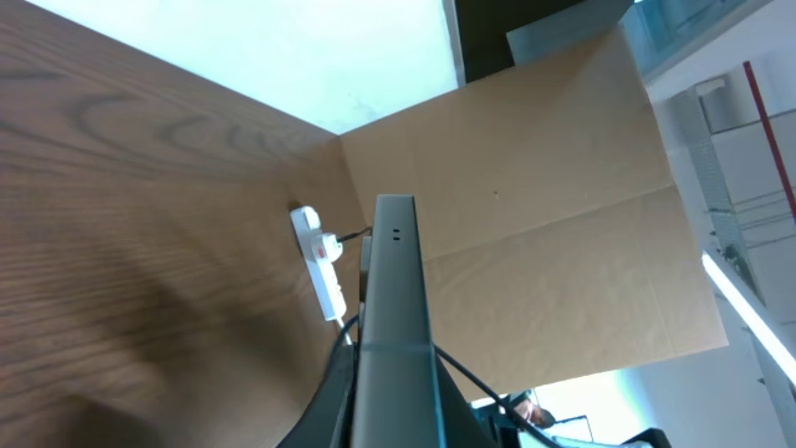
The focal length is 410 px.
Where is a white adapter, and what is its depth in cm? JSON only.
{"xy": [321, 248], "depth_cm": 69.0}
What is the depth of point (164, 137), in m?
0.468
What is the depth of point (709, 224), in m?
3.328
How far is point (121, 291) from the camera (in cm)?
35.5
